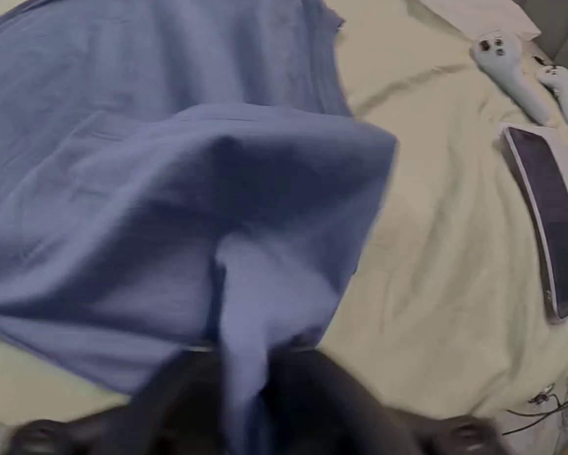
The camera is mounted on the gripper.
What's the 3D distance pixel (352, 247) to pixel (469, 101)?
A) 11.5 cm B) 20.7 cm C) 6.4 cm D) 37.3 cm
B
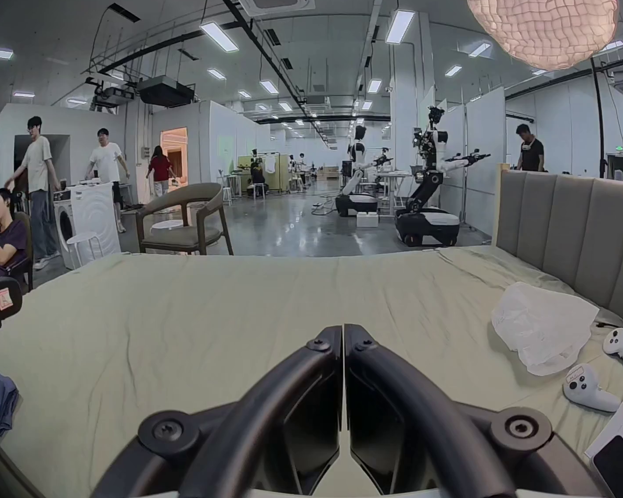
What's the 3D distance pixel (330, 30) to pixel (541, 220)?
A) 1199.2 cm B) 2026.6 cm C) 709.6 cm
C
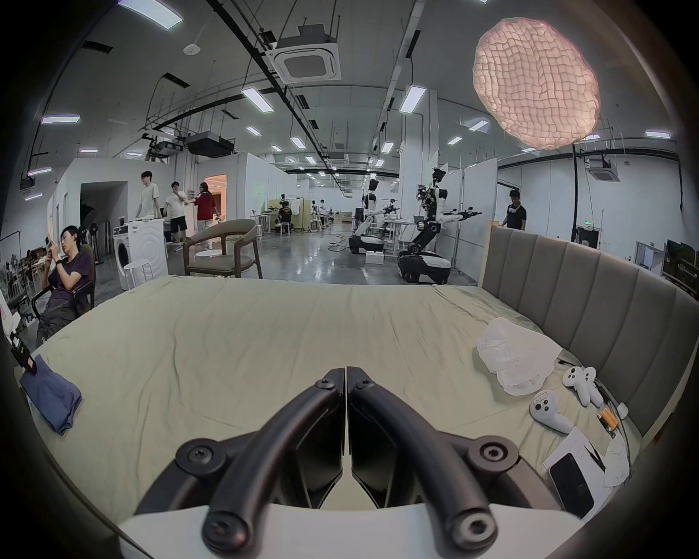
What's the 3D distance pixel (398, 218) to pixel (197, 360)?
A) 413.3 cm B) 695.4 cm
A
